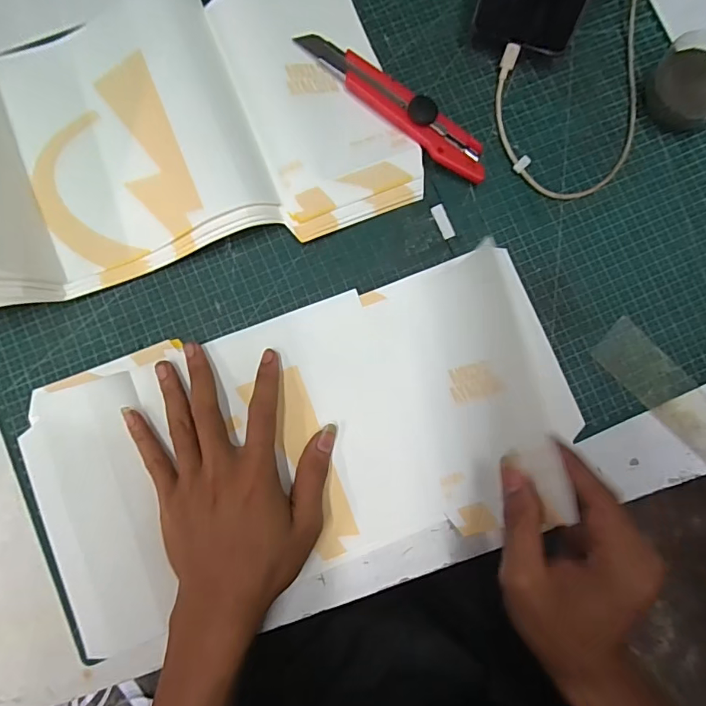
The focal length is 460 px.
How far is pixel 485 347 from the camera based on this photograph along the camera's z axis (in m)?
0.33

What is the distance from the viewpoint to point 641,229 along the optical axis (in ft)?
1.19

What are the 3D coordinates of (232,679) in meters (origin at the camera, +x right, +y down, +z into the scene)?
(-0.071, 0.192, 0.270)

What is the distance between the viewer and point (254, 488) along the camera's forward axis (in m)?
0.29

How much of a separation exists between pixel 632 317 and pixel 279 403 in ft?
0.91

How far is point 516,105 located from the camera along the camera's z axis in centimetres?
37.2

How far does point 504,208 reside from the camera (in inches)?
14.19

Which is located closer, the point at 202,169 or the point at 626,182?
the point at 202,169

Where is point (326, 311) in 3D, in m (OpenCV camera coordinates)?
(-0.020, -0.031, 0.341)

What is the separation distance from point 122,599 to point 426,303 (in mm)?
288

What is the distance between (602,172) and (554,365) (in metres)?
0.16

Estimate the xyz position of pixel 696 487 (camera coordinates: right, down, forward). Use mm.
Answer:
(788, 308, 1057)

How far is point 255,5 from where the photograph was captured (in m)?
0.35

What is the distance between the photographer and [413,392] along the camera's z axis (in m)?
0.34

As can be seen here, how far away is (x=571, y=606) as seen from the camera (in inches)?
9.71

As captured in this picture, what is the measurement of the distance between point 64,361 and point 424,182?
30.0 centimetres

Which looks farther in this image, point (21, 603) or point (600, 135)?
point (600, 135)

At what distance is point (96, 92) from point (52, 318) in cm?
17.2

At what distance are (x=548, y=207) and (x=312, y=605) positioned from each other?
1.137 ft

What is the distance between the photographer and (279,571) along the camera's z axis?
0.28m
